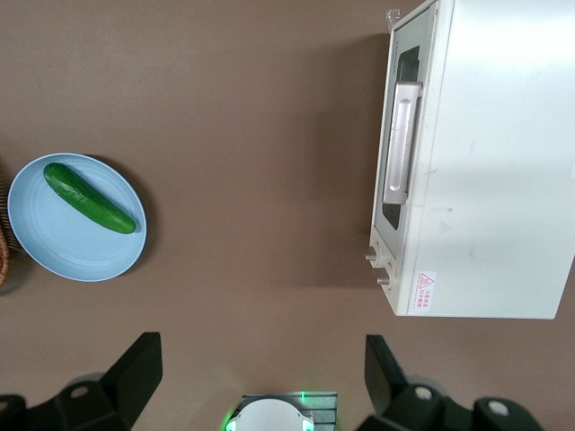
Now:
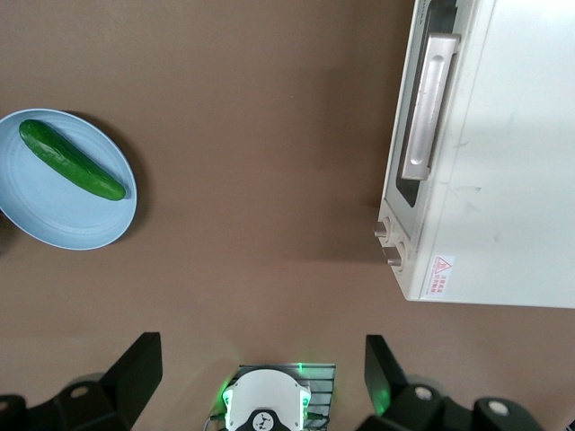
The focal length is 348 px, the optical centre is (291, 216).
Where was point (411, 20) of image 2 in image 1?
[387, 69]
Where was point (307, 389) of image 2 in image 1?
[310, 419]
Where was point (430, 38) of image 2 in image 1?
[398, 85]
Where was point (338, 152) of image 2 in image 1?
[329, 184]
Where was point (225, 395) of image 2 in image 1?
[228, 427]
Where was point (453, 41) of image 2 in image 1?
[416, 87]
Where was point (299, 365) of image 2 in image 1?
[301, 395]
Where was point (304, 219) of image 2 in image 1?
[301, 247]
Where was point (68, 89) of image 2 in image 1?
[88, 135]
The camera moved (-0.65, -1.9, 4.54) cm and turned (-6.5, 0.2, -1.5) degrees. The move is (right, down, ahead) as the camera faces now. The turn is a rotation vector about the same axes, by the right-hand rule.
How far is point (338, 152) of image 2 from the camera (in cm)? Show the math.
In image 1: (329, 184)
Lens distortion: small
With the camera's turn undone = (329, 184) rotated by (6.5, -0.2, 1.5) degrees = (330, 145)
Shift in x = 330 - 338 = -8 px, too small to triangulate
Estimated depth ≈ 53.2 cm
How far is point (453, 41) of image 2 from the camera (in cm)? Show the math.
In image 1: (416, 87)
Lens distortion: small
With the camera's turn undone = (416, 87) rotated by (6.5, -0.2, 1.5) degrees = (425, 44)
Shift in x = 425 - 453 = -28 px
Pixels from centre = 425 - 291 = 134 px
Depth = (focal length × move right - pixels from centre × move ahead) / shift = (348 × (-0.65) - 134 × 4.54) / (-28) = (-226.2 - 608.36) / (-28) = -834.56 / (-28) = 29.8 cm
